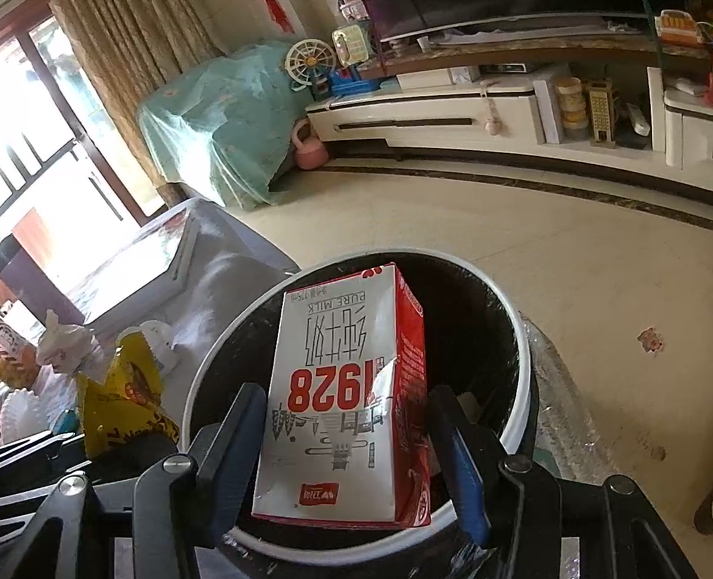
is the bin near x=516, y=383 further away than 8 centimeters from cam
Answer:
yep
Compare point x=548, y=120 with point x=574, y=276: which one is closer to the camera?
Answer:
point x=574, y=276
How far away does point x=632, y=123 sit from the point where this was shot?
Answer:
83.6 centimeters
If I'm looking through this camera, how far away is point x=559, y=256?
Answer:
82.1 centimeters
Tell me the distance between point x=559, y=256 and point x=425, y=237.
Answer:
40.8 centimeters
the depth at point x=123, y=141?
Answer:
203.1 centimeters
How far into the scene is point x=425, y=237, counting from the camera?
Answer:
109.5 centimeters
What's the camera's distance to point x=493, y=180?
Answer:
115.3 centimeters
